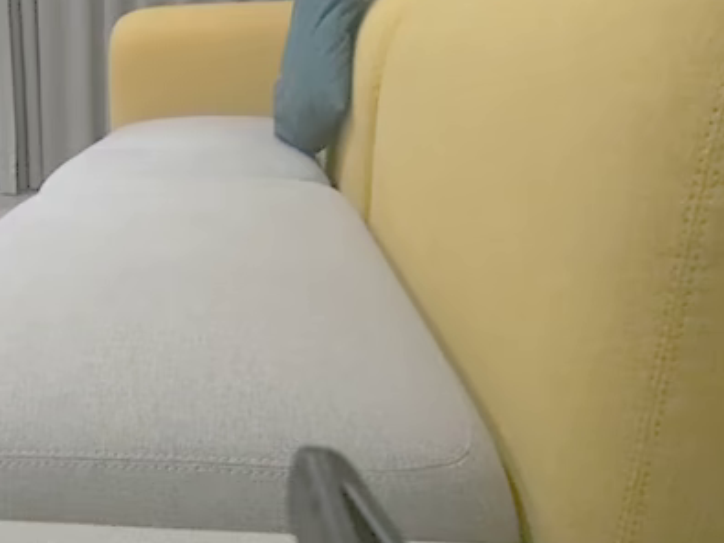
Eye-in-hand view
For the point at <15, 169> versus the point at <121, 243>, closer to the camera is the point at <121, 243>.
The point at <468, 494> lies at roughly 24 inches from the camera.
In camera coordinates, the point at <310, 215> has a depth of 50 inches.
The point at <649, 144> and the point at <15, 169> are 135 inches apart.
